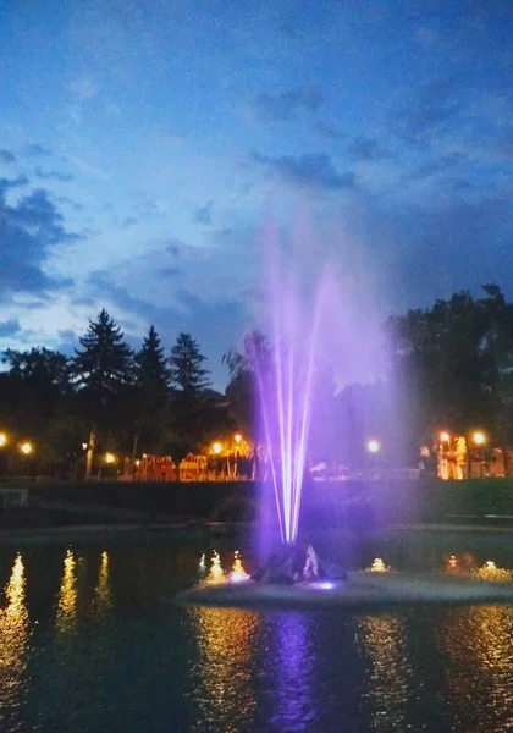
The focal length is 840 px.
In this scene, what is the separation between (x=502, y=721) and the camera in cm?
815

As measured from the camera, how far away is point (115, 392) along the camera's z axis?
68312 millimetres

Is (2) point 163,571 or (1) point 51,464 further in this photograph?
(1) point 51,464

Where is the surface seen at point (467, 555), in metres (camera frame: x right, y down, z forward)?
(6.31, 5.65, 25.14)

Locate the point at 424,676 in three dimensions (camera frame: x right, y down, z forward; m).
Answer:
(2.00, 3.69, 10.01)

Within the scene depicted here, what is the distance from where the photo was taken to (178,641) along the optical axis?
12.3m

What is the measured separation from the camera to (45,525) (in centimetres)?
3653

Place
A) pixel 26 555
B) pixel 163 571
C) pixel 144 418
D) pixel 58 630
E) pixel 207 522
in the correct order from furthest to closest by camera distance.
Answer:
pixel 144 418, pixel 207 522, pixel 26 555, pixel 163 571, pixel 58 630

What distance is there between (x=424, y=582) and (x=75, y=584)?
7.69m

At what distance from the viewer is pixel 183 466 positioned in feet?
208

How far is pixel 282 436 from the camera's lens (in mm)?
31078

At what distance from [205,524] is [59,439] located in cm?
2903

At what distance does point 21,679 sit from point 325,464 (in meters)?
47.9

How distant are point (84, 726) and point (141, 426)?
60091 mm

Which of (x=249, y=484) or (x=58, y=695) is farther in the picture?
(x=249, y=484)

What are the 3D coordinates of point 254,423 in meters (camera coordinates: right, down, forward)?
(-0.12, 3.69, 54.50)

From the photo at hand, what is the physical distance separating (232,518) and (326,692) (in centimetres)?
3168

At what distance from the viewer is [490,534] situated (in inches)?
1225

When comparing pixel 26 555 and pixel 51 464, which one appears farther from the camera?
pixel 51 464

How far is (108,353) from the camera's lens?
69875 millimetres

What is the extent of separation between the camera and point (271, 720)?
27.1ft

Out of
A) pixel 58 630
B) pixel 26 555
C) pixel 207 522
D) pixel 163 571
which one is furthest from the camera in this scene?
pixel 207 522

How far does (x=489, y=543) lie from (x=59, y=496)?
26515mm
